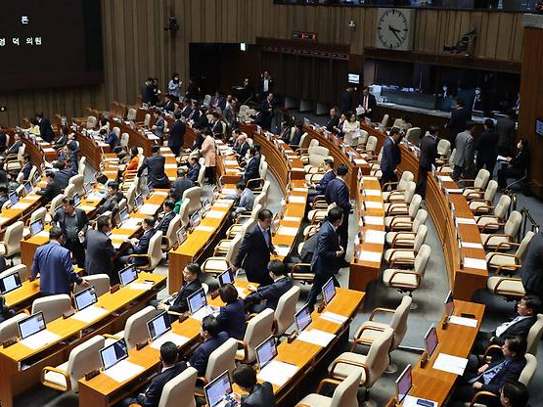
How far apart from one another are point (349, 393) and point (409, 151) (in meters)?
10.5

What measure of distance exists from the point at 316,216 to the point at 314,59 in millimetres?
13310

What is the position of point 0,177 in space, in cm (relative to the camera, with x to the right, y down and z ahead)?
(-594, -57, 1508)

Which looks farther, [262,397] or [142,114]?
[142,114]

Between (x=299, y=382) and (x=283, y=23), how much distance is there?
20208 millimetres

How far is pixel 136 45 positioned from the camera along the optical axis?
24847 millimetres

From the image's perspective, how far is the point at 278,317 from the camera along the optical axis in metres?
7.95

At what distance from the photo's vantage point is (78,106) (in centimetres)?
2508

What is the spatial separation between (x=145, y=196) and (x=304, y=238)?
191 inches

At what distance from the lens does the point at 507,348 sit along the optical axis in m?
6.53

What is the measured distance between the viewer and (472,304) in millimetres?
8261

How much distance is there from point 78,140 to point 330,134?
765cm

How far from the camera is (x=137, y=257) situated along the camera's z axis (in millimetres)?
10907

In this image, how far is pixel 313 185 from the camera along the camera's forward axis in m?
14.2

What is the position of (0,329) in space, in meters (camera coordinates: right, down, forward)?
(-2.92, 1.36, 7.42)

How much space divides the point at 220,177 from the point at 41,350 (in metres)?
7.97

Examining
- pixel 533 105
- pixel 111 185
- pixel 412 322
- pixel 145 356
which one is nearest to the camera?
pixel 145 356

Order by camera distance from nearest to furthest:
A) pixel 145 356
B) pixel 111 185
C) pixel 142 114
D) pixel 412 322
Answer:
1. pixel 145 356
2. pixel 412 322
3. pixel 111 185
4. pixel 142 114

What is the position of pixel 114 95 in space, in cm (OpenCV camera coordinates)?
(-569, -393, 2511)

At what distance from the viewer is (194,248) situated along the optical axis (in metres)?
10.4

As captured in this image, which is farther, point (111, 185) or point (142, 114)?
point (142, 114)

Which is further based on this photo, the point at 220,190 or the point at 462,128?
the point at 462,128

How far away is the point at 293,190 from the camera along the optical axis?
1340 cm
